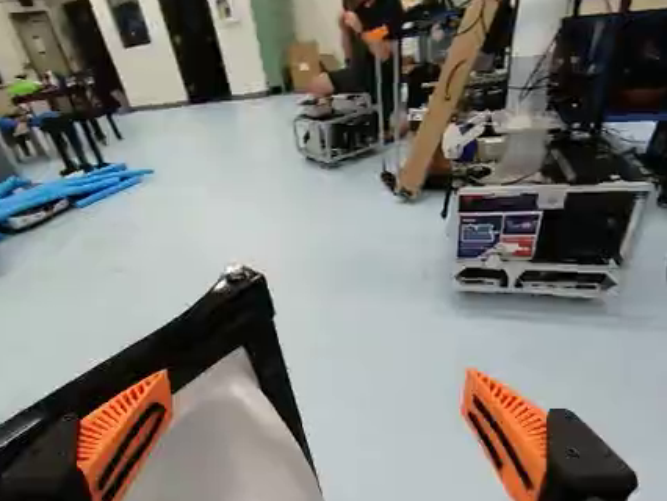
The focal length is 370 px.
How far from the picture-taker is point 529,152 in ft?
4.475

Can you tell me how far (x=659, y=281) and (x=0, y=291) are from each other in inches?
123.54

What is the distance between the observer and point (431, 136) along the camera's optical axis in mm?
2160

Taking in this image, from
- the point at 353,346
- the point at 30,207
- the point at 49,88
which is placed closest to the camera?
the point at 353,346

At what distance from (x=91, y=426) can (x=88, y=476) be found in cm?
2.4

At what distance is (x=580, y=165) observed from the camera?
52.08 inches

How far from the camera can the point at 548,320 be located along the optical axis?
1.320 meters

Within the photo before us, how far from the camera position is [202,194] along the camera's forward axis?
2.895 m

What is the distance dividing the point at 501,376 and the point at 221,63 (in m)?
6.873

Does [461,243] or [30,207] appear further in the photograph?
[30,207]

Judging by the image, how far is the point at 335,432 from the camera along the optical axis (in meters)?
1.003

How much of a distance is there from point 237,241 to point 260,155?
67.25 inches

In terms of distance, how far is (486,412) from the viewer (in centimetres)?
15.1

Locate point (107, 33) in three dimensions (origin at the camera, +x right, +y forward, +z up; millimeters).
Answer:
(-3817, 6565, 3618)

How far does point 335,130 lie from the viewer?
2919 mm

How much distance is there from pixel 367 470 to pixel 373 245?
1.176 m

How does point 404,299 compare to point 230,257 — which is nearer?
point 404,299

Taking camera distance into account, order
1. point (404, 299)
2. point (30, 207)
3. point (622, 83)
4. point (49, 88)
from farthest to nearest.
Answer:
1. point (49, 88)
2. point (30, 207)
3. point (622, 83)
4. point (404, 299)

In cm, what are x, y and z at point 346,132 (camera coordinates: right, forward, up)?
(9.4, 297.3, 87.6)

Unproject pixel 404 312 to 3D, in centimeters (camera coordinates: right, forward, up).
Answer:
(27.3, 143.7, -24.4)

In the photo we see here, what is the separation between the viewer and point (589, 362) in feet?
3.740

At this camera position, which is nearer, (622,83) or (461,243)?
(461,243)

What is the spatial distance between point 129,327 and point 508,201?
1.554m
